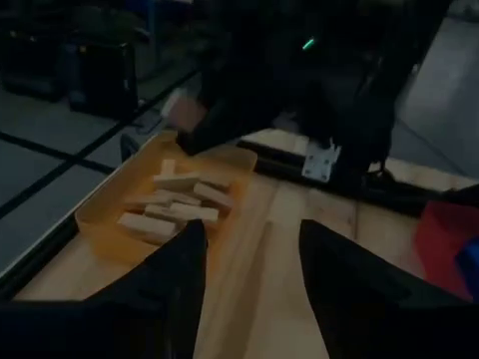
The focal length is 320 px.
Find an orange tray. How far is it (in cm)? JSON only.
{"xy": [118, 244], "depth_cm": 40.3}
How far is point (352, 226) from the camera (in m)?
0.530
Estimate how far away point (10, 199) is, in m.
1.637
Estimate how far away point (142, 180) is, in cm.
54.2
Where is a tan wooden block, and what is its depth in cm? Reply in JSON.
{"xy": [204, 190], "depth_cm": 51.2}
